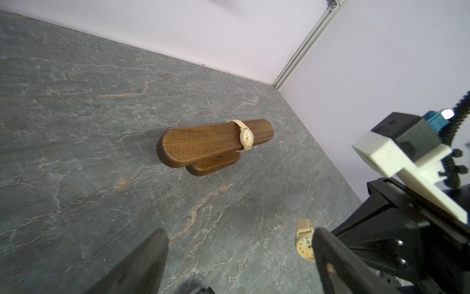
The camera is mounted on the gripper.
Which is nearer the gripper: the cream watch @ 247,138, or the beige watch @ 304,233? beige watch
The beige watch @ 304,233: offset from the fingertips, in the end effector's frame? right 2.7 inches / down 2.5 inches / forward 1.9 inches
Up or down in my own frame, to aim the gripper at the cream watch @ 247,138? down
